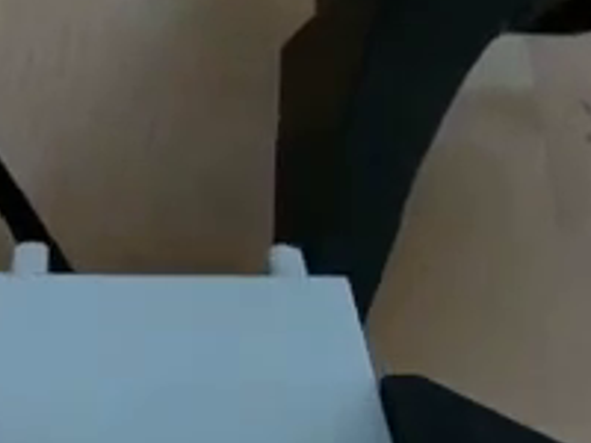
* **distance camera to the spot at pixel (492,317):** 197 mm
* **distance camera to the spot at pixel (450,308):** 197 mm
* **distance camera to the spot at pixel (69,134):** 214 mm
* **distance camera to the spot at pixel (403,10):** 144 mm
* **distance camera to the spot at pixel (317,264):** 161 mm
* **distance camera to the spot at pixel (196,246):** 199 mm
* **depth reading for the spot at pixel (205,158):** 214 mm
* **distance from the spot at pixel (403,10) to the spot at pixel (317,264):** 42 mm
